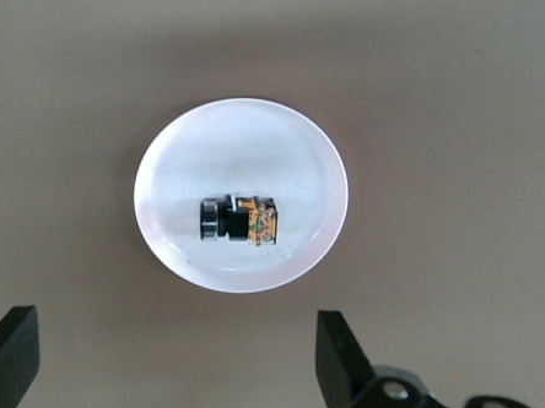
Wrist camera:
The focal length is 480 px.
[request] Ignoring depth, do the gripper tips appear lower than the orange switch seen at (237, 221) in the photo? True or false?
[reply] true
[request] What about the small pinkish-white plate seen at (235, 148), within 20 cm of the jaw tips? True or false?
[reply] false
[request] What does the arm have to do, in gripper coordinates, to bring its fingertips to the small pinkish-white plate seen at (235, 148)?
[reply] right: 3.2 cm, up: 3.1 cm, forward: 25.5 cm
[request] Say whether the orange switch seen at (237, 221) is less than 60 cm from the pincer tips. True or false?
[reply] true
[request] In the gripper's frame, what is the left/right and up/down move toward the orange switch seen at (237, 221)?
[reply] right: 3.4 cm, down: 2.9 cm
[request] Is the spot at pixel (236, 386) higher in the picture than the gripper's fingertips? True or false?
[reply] false
